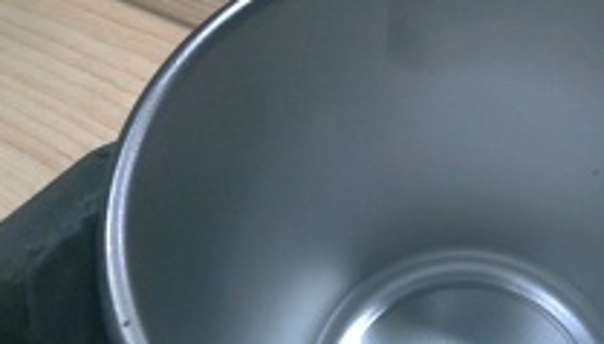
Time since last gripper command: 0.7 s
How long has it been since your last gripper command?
It has been 0.7 s since my last gripper command.
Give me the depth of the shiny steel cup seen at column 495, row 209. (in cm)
11.2 cm
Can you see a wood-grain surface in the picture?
Yes, a light wood-grain surface is visible in the upper left.
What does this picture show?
It shows a close-up view into a round, grey metal container with a shiny rim, with a light wooden surface beside it.
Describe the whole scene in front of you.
The inside of a round, smooth grey metal container fills most of the view, with a shiny rim and a circular raised ring at its bottom. A dark object sits against its outside at the lower left, and a light wood-grain surface shows in the upper left.
